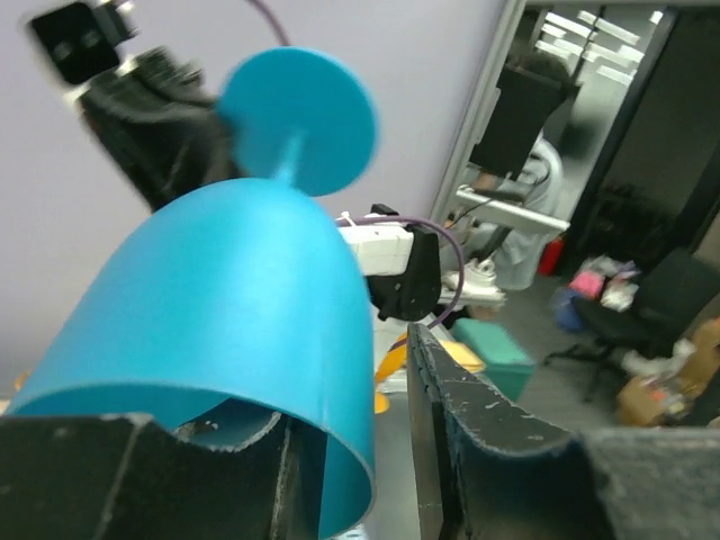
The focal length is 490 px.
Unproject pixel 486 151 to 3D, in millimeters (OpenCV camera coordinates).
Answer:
(267, -250, 1018)

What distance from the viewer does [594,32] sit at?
4245mm

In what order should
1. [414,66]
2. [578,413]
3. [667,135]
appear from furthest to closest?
1. [667,135]
2. [578,413]
3. [414,66]

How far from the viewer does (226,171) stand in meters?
0.248

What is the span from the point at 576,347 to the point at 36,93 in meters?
3.241

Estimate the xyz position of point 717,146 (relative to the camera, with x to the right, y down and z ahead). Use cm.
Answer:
(283.9, -98.0, 377.1)

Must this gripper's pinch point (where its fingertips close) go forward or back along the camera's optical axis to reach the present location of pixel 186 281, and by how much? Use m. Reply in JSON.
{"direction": "back", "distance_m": 0.044}

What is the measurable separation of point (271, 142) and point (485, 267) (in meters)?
1.433

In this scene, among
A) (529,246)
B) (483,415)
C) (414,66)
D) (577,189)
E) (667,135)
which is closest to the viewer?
(483,415)

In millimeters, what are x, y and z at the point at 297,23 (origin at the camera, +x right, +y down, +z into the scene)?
(-93, -366, 718)

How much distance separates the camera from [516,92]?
96.2cm

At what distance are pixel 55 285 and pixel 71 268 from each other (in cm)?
3.9

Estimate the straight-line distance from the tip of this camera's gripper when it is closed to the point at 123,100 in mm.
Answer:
220

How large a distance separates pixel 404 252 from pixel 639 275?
12.194ft

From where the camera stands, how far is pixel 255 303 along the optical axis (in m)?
0.103

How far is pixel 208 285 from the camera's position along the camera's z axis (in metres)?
0.104

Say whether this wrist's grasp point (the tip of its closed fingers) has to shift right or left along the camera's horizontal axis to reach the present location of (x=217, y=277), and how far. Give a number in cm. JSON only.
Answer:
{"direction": "left", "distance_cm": 3.3}

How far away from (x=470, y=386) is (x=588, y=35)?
200.61 inches

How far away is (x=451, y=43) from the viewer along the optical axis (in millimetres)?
806

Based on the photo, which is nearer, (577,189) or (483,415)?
(483,415)

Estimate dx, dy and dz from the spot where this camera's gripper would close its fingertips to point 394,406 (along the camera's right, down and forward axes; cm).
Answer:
(6.8, 25.9, 84.2)

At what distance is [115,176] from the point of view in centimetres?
73.6

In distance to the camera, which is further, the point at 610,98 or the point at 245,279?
the point at 610,98

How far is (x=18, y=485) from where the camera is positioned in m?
0.031

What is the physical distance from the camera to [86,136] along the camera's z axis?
70.0 centimetres

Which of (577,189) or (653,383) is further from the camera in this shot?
(577,189)

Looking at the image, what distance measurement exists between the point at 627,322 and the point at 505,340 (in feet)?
6.540
